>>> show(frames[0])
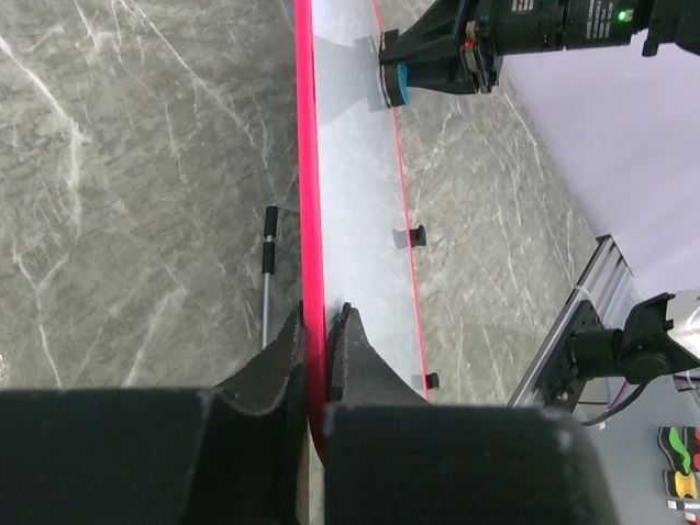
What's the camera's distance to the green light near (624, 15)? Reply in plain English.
32.2 centimeters.
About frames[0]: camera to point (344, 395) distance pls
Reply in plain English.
It's about 7.6 centimeters away.
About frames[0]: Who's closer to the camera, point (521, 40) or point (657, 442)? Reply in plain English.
That would be point (521, 40).
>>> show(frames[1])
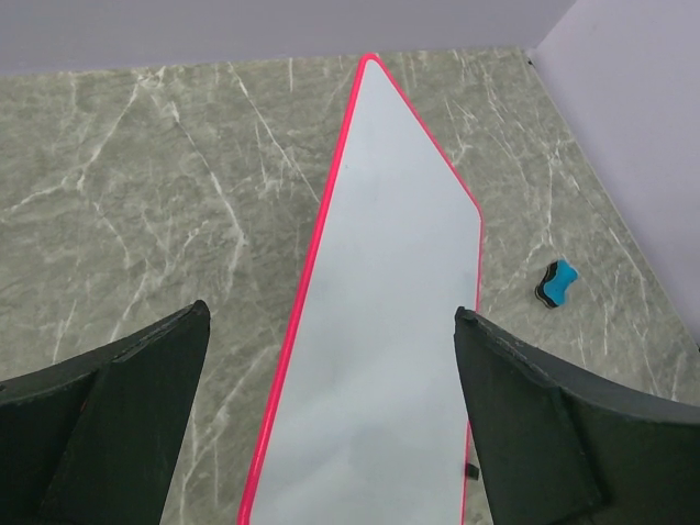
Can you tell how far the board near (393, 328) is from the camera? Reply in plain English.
37.9 centimeters or so.
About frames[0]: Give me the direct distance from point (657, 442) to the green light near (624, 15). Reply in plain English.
~66.4 centimeters
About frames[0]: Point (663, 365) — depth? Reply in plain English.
Looks like 47.7 centimeters.
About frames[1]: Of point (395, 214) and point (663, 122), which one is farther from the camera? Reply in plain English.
point (663, 122)
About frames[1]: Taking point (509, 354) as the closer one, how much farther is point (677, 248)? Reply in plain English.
Roughly 62.2 centimeters.
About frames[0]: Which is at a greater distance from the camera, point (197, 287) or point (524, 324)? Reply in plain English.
The more distant is point (524, 324).
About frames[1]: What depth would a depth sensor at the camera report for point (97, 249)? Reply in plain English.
44.6 centimeters.
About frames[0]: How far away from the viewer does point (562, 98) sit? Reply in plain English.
It's 71.6 centimeters away.
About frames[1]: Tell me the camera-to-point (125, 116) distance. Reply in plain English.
It's about 51.1 centimeters away.
